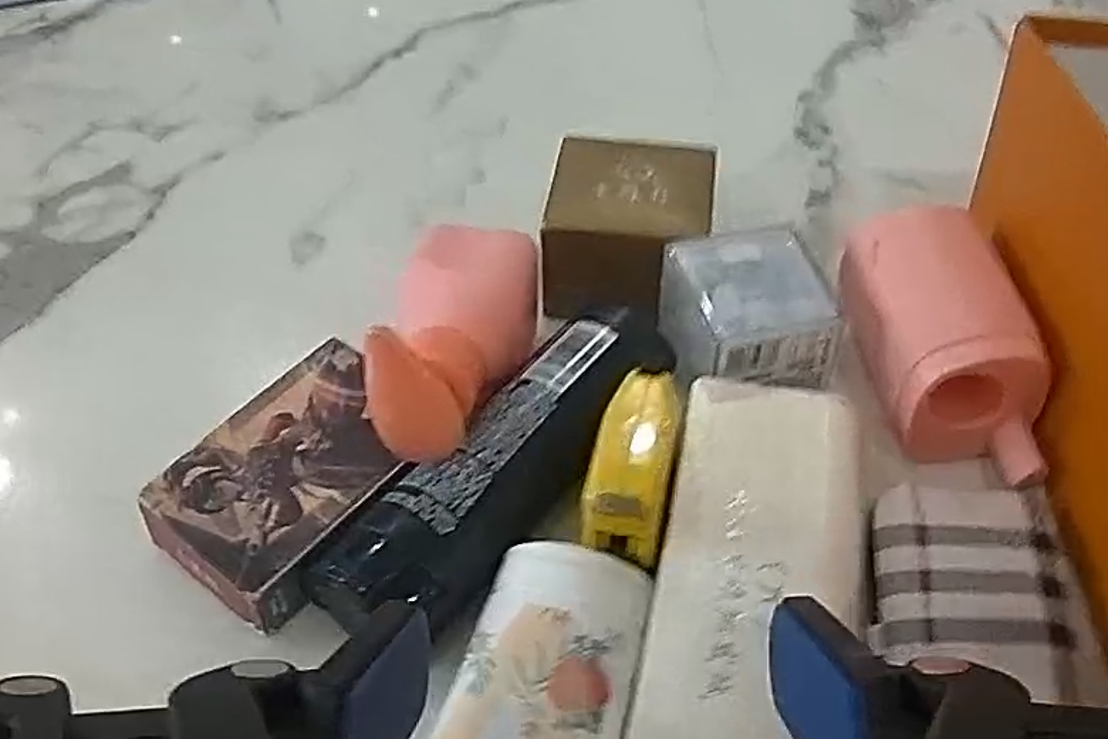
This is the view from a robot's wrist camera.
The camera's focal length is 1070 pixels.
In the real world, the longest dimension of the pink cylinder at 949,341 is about 0.089 metres.
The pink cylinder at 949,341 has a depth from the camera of 0.309 metres.
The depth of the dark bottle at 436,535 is 0.281 metres.
